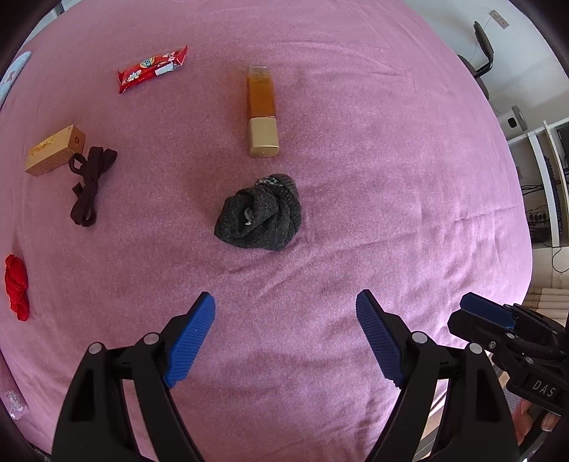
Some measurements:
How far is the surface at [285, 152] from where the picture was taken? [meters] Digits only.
0.222

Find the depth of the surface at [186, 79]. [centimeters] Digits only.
20.4

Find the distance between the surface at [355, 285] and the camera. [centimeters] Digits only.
22.4

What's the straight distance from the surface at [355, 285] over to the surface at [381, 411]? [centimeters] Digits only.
20.3

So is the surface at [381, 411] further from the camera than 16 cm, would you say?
yes

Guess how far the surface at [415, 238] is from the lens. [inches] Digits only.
9.7

